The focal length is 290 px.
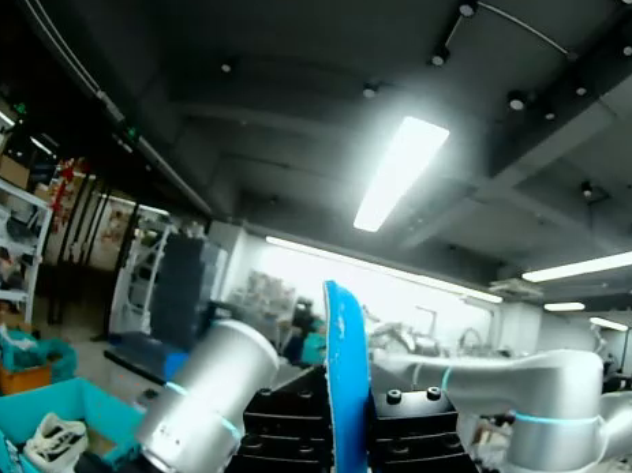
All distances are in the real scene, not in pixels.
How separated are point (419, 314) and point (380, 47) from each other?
13.273 feet

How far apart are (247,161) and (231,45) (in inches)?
68.39

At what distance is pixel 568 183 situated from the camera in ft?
6.66

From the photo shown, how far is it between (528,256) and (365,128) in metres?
3.13

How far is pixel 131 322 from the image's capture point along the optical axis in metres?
3.34

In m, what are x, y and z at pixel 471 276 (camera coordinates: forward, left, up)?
(4.284, -2.581, -0.629)

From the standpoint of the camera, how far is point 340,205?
4009 mm

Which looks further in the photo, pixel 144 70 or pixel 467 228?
pixel 467 228

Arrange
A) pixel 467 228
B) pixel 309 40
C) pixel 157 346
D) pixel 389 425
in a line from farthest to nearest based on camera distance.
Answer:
pixel 467 228
pixel 309 40
pixel 157 346
pixel 389 425

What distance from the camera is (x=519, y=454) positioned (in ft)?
0.66

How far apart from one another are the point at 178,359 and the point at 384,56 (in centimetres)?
237.1

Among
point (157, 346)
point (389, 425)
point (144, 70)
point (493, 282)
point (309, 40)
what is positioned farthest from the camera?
point (493, 282)

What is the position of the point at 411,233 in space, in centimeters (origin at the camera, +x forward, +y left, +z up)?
(383.3, -131.1, 4.9)

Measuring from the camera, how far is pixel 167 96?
8.738 ft

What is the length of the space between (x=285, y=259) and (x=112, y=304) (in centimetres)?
290.4

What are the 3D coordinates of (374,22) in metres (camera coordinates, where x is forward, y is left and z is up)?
(1.518, -0.335, 1.453)

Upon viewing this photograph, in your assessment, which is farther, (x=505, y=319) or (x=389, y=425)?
(x=505, y=319)

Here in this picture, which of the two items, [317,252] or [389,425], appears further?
[317,252]

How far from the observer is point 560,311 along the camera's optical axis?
404.1 centimetres

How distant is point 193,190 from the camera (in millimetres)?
3934

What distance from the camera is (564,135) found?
1299mm

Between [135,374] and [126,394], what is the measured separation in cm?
13.0

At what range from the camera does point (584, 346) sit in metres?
3.67
